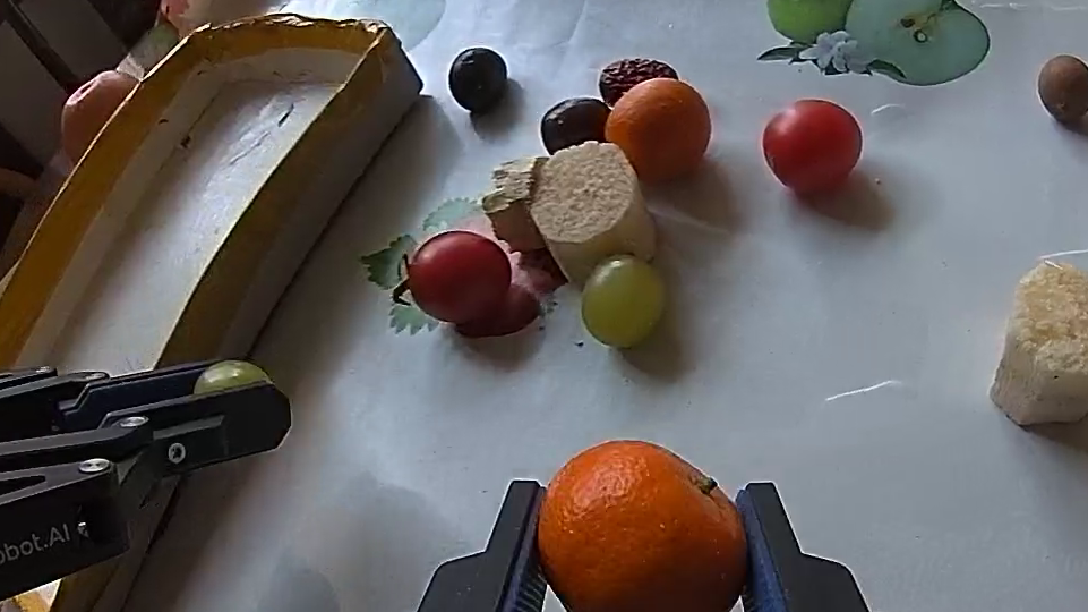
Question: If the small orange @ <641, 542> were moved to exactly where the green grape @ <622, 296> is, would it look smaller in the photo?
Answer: yes

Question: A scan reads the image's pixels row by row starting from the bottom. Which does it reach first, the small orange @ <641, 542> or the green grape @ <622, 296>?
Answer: the small orange

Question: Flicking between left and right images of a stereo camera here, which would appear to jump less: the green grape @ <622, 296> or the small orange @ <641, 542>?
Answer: the green grape

